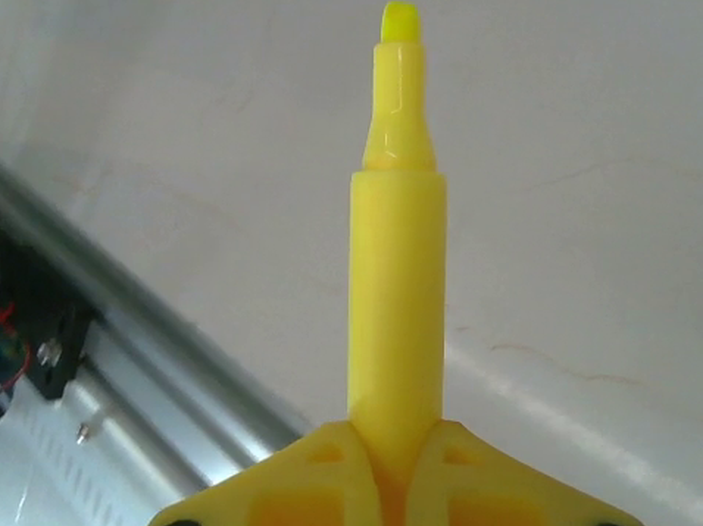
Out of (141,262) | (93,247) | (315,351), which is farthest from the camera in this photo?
(93,247)

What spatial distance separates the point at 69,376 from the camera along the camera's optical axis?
34.8cm

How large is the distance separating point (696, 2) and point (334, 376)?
17.4 centimetres

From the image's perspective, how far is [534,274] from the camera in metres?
0.180

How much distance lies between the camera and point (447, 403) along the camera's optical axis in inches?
7.90

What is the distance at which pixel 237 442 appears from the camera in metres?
0.265

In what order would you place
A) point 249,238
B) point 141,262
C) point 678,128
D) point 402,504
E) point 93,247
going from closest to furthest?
point 402,504
point 678,128
point 249,238
point 141,262
point 93,247

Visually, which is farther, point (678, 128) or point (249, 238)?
point (249, 238)

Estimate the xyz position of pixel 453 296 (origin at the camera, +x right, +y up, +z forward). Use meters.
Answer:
(0.035, -0.011, 0.198)

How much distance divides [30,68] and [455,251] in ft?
1.036

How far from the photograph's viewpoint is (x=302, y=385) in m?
0.242

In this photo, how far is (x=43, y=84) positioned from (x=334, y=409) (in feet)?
0.912

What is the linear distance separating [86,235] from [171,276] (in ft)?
0.263

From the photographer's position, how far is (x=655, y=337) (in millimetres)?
159

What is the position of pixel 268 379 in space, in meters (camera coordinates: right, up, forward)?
(-0.036, -0.050, 0.253)

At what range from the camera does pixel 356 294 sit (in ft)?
0.281

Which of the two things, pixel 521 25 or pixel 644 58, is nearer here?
pixel 644 58

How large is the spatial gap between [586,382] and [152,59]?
0.829 feet

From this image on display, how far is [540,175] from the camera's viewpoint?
0.582 feet

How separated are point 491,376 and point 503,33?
0.113 m

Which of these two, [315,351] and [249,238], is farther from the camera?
[249,238]

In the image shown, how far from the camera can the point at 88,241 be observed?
0.335 m

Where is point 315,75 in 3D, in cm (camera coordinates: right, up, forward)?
(-1.4, 7.5, 23.1)
